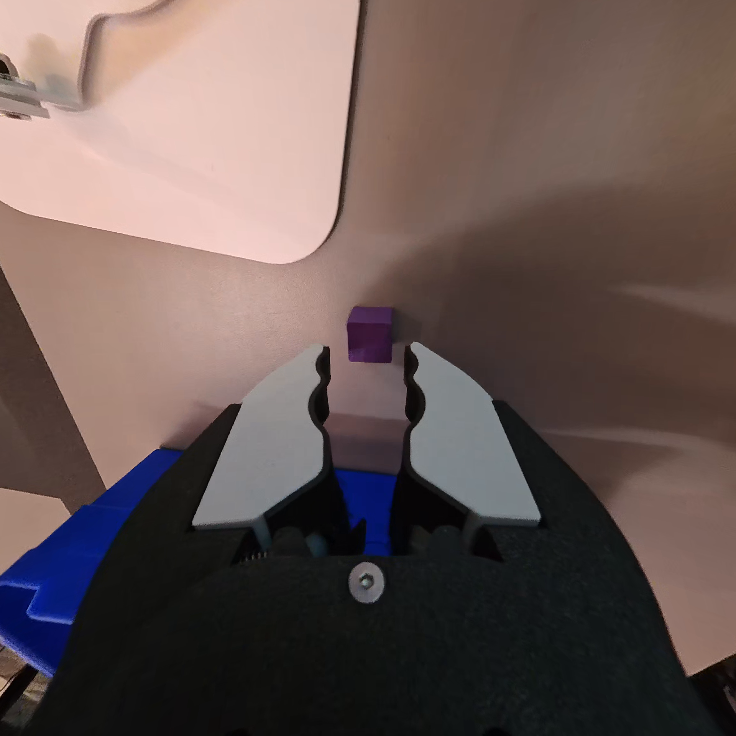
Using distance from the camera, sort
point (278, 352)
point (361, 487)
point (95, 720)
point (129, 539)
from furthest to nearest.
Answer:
point (361, 487) > point (278, 352) > point (129, 539) > point (95, 720)

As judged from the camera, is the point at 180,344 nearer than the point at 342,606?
No

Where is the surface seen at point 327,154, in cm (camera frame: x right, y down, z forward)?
(-1.5, -8.2, 11.9)

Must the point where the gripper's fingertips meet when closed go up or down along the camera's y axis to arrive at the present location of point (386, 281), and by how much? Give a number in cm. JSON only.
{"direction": "up", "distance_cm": 3.2}

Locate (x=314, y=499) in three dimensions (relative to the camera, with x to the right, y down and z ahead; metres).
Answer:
(-0.012, 0.030, 0.071)

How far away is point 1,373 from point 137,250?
0.148 metres

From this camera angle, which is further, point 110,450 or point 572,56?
point 110,450

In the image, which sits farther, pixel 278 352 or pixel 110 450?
pixel 110 450

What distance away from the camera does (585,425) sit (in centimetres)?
17.2

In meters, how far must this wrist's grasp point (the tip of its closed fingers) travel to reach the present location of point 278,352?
0.055

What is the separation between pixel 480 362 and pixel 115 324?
0.201 m

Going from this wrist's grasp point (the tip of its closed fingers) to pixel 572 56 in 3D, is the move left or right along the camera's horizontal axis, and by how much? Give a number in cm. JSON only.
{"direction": "right", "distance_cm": 6.7}

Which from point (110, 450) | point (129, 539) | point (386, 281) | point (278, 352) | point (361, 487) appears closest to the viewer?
point (129, 539)

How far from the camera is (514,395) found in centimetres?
16.8

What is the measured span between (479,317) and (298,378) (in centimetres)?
9.3

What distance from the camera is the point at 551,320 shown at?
145 mm

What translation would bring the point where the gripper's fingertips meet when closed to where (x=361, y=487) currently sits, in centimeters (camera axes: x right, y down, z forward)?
(-0.4, 8.4, 5.1)

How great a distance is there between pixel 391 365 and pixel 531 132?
4.38 inches

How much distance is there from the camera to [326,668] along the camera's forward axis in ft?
0.136

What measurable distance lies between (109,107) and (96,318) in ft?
0.341

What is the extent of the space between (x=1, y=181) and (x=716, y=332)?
1.069 feet

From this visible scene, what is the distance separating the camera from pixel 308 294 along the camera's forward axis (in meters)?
0.152

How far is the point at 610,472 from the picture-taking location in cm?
18.8

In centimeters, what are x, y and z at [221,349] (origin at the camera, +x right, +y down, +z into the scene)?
(-8.2, -1.0, 17.4)

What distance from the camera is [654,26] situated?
0.314ft

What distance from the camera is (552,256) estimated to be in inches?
5.19

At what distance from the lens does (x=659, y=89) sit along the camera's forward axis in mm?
102
